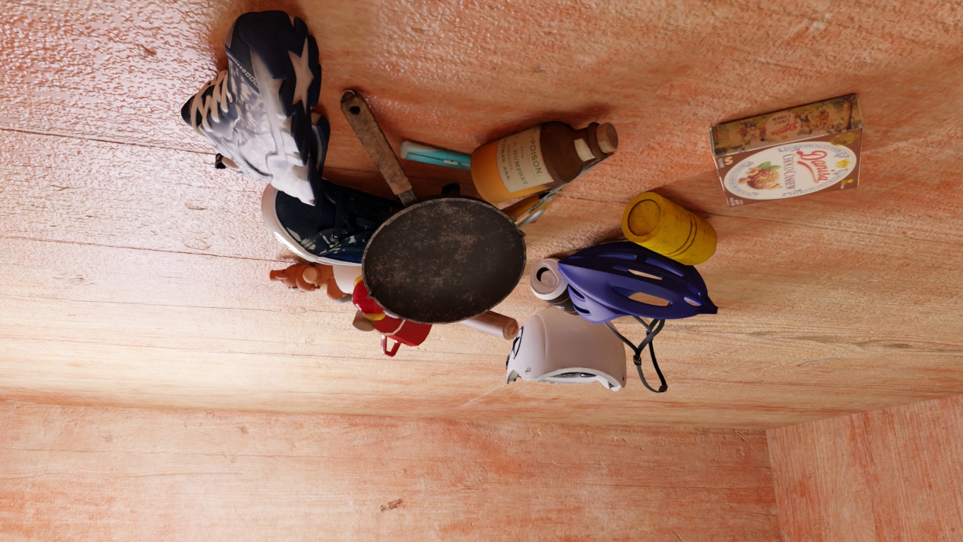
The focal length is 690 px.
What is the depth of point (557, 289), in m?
1.123
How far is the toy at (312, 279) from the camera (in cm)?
113.6
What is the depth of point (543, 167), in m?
0.711
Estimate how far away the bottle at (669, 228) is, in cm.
94.7
